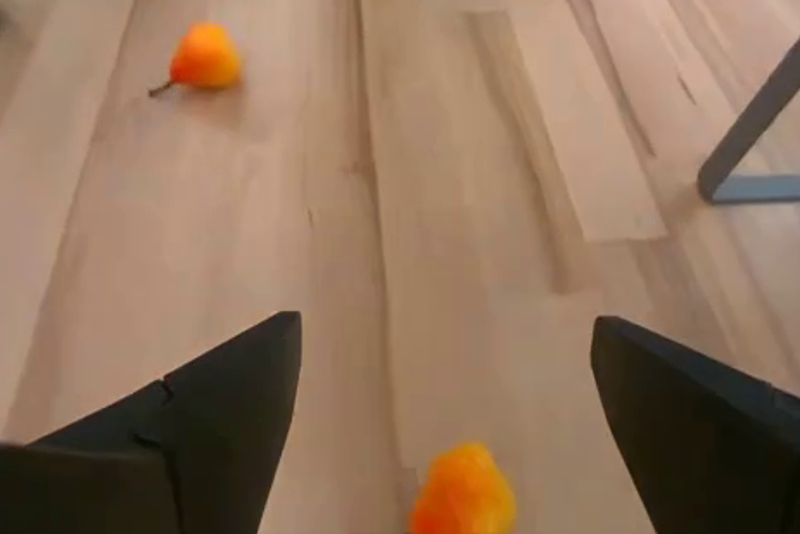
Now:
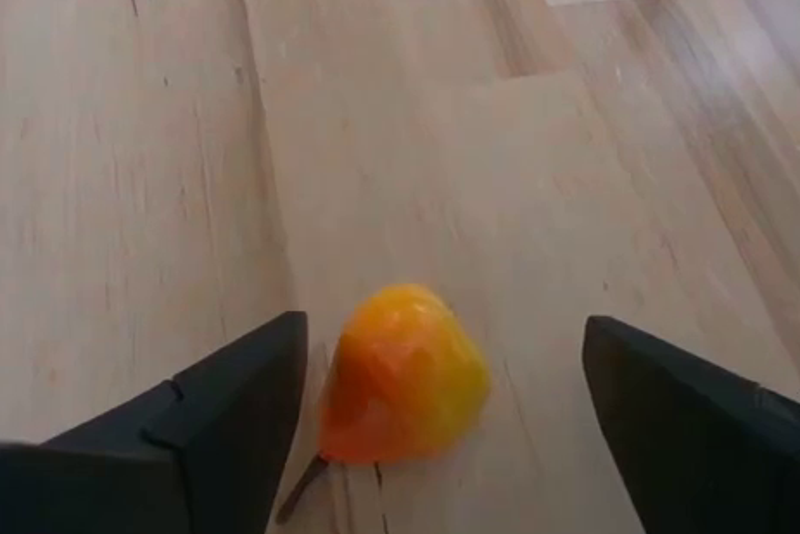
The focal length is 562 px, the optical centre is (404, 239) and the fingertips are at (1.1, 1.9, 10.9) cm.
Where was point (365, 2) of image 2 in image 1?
[460, 231]
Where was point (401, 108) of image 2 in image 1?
[478, 312]
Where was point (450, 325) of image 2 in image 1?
[498, 477]
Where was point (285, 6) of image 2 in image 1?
[407, 229]
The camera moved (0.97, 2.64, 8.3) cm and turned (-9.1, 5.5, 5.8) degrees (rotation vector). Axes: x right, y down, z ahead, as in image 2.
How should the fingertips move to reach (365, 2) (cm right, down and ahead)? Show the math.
In image 1: (460, 231)
Lens distortion: small
Corrected for the turn = (460, 231) rotated by (9.1, -5.5, -5.8) degrees = (401, 138)
Disparity in y = 138 - 2 = 136 px
Pixels from centre = 138 - 239 = -101 px
Depth = (focal length * move down - pixels from centre * move ahead) / disparity = (562 * 2.64 - (-101) * 8.3) / 136 = (1483.68 - (-838.3)) / 136 = 2321.98 / 136 = 17.1 cm
Right of the camera = (x - centre x) * depth / focal length = (365 - 404) * 17.1 / 562 = -1.2 cm
Down from the camera = (y - centre y) * depth / focal length = (2 - 239) * 17.1 / 562 = -7.2 cm
From the fingertips = (right, down, depth) - fingertips = (-1.2, -7.2, 17.1) - (1.1, 1.9, 10.9) = (-2.3, -9.1, 6.2) cm
Between the fingers? no
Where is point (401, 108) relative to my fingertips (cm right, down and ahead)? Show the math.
In image 1: (478, 312)
Lens distortion: small
Corrected for the turn = (478, 312) rotated by (9.1, -5.5, -5.8) degrees = (426, 217)
Disparity in y = 217 - 108 = 109 px
Pixels from centre = 217 - 239 = -22 px
Depth = (focal length * move down - pixels from centre * move ahead) / disparity = (562 * 2.64 - (-22) * 8.3) / 109 = (1483.68 - (-182.6)) / 109 = 1666.28 / 109 = 15.3 cm
Right of the camera = (x - centre x) * depth / focal length = (401 - 404) * 15.3 / 562 = -0.1 cm
Down from the camera = (y - centre y) * depth / focal length = (108 - 239) * 15.3 / 562 = -3.6 cm
From the fingertips = (right, down, depth) - fingertips = (-0.1, -3.6, 15.3) - (1.1, 1.9, 10.9) = (-1.2, -5.5, 4.4) cm
Between the fingers? no
